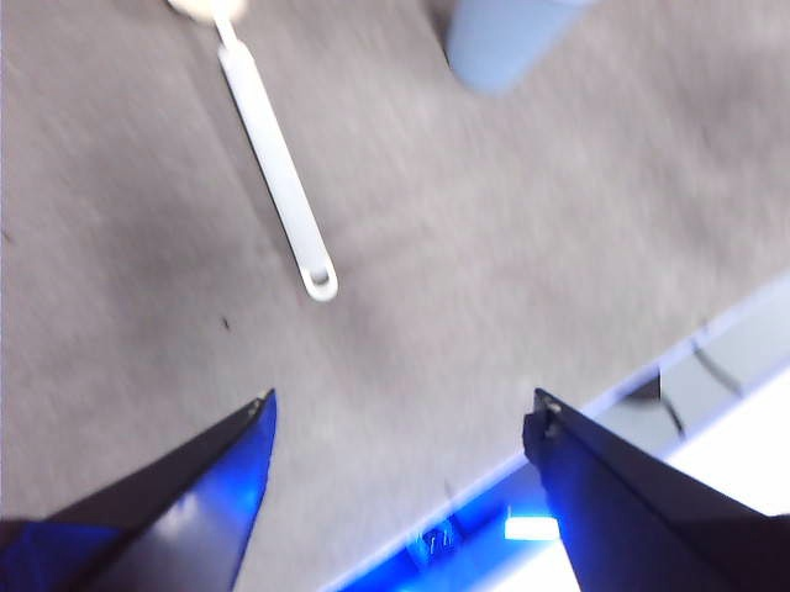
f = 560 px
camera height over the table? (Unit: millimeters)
roughly 324mm
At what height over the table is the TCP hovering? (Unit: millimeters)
roughly 202mm
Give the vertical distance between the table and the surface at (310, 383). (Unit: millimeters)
roughly 0mm
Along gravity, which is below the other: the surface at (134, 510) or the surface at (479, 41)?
the surface at (479, 41)
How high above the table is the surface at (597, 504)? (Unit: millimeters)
roughly 244mm
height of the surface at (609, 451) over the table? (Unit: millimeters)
roughly 246mm
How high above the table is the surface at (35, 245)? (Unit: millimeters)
roughly 0mm
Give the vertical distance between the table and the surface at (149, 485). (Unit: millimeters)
roughly 241mm
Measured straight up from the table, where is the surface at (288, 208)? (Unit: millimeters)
roughly 16mm
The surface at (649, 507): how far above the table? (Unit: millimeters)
roughly 260mm
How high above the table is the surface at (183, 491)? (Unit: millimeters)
roughly 244mm
